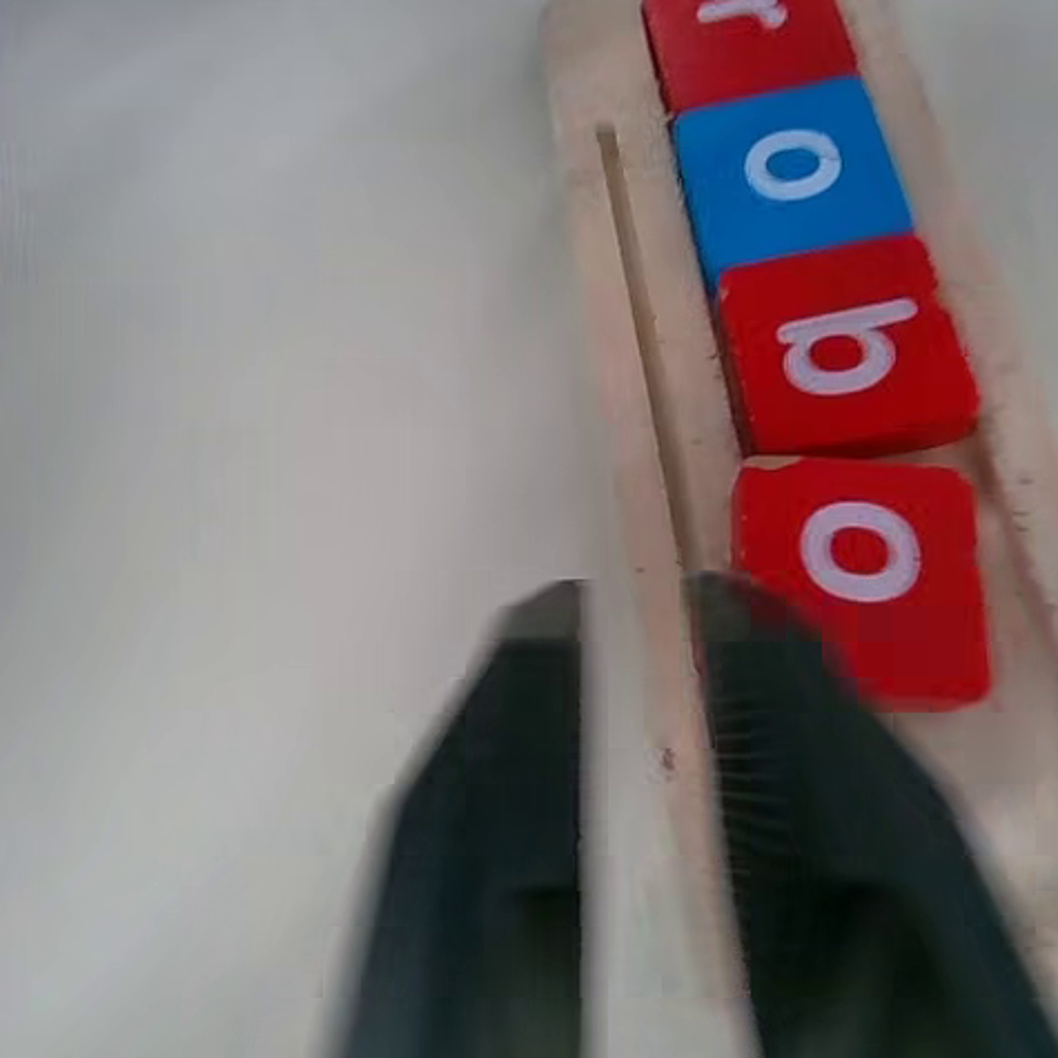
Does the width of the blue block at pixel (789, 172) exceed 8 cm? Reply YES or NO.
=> NO
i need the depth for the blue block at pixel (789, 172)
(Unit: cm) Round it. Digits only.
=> 14
